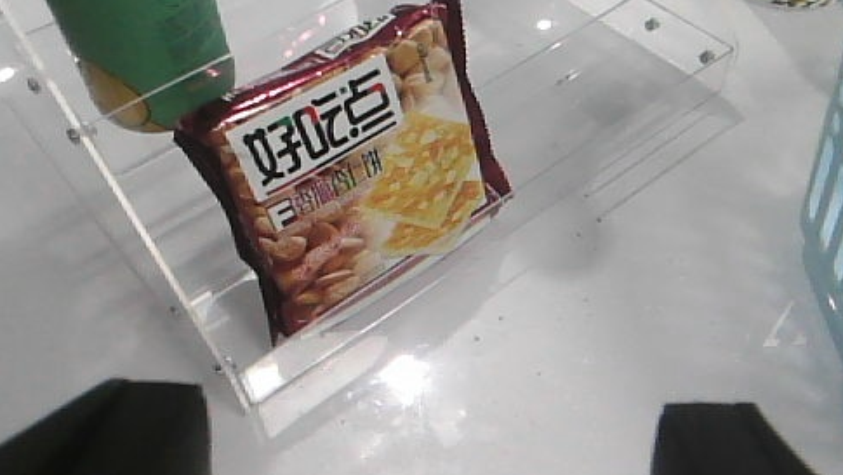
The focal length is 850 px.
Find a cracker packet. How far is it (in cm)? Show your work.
Pixel: (348, 166)
Opposite edges: (308, 52), (415, 267)
Apparent span = sqrt((415 - 308)^2 + (267 - 52)^2) = 240 px
True span ≈ 11.8 cm
Depth = focal length * true span / apparent span = 850 * 11.8 / 240 = 41.8 cm
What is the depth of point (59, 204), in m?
0.501
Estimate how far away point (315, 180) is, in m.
0.376
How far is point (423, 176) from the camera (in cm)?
41.5
